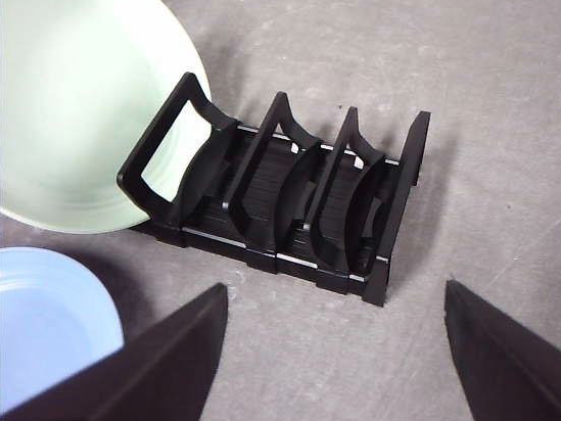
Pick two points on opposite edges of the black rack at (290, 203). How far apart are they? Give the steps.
Physical size ≈ 18.7 cm
Opposite edges: (141, 137), (404, 209)
Size in pixels = √((404 − 141)² + (209 − 137)²) = 273 px
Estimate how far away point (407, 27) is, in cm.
48.0
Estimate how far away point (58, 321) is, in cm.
32.9
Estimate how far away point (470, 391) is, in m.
0.10
